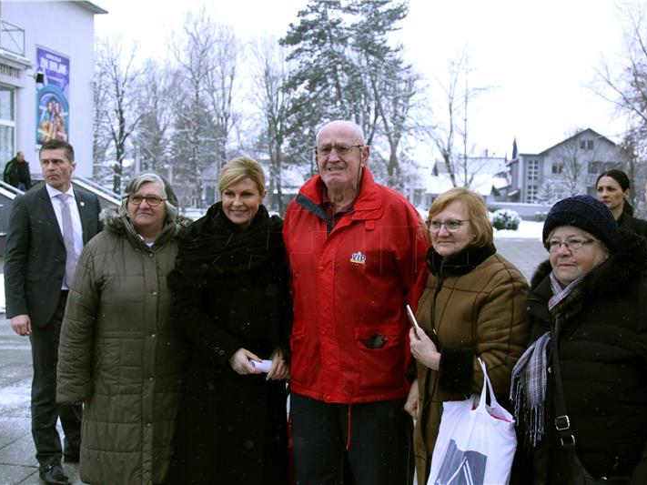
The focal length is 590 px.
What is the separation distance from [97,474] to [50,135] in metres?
27.2

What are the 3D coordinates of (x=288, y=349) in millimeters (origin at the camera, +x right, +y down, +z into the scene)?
(-199, 602, 3288)

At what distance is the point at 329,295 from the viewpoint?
9.85 ft

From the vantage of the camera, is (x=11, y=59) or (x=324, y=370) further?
(x=11, y=59)

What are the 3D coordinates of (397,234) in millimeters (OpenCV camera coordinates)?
(386, -43, 3058)

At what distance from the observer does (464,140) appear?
3758 cm

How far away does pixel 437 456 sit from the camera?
2.46 m

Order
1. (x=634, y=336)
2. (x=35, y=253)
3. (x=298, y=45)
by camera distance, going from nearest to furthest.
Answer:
(x=634, y=336), (x=35, y=253), (x=298, y=45)

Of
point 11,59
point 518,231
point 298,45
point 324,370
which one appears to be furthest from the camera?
point 298,45

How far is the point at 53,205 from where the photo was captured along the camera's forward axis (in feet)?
14.1

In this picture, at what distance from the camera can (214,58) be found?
41.2 m

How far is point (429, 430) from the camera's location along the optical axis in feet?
9.09

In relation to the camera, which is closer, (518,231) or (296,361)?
(296,361)

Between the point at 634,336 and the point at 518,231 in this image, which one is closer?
the point at 634,336

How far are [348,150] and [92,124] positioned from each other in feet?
107

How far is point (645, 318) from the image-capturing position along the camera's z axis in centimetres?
213

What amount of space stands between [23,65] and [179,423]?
2189cm

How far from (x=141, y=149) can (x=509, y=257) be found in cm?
3395

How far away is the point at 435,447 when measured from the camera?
2.52 meters

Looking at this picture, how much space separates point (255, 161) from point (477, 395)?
5.68ft

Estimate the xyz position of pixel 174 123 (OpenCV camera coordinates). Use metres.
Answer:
(-11.37, -9.08, 44.79)

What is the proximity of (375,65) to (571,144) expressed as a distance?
2779 centimetres

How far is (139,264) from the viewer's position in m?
3.39
